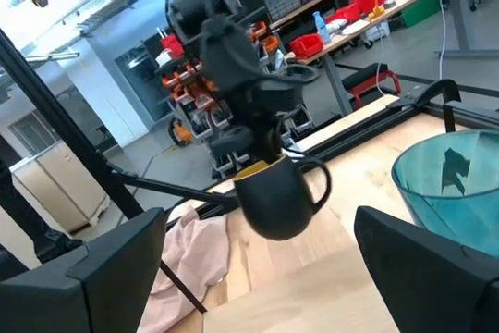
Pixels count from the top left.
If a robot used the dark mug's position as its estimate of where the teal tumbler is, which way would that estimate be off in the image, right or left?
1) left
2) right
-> 1)
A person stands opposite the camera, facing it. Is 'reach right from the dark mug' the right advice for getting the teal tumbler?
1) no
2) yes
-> 1)
